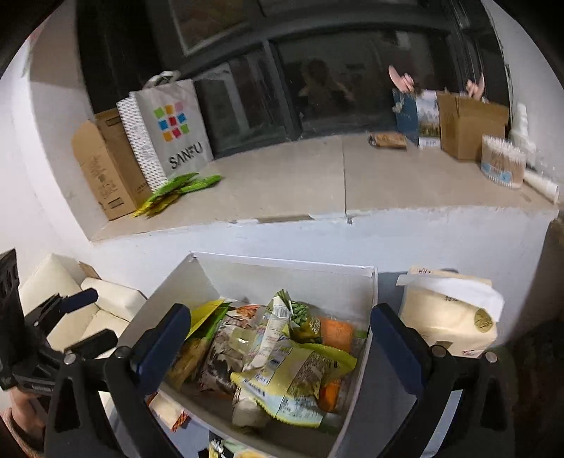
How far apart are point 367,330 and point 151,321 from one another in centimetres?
31.3

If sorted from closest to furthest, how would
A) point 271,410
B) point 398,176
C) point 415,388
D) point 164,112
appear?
1. point 415,388
2. point 271,410
3. point 398,176
4. point 164,112

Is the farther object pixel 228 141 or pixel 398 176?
pixel 228 141

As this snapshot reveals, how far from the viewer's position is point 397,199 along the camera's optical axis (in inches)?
11.48

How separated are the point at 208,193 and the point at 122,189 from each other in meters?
0.372

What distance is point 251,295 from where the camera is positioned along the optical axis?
0.349 meters

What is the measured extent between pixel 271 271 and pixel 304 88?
706 millimetres

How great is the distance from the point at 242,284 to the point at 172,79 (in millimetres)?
785

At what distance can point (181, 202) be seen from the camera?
0.545 m

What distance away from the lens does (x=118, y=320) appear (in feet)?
2.595

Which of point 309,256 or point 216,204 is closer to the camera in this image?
point 309,256

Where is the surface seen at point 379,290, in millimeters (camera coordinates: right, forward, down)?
(167, 325, 78)

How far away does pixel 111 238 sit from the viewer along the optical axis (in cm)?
54.4

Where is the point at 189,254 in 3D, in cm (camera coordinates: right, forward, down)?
(-14.9, 34.2, 1.9)

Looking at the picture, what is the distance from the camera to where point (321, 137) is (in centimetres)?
71.4

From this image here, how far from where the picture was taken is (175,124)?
2.174 ft

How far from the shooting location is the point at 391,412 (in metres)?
0.174

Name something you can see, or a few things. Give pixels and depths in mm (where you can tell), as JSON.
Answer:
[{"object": "cotton swab tub", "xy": [502, 160]}, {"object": "cream bag", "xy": [451, 317], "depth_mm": 172}, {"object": "pale yellow-green packet", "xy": [293, 384], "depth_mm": 161}]
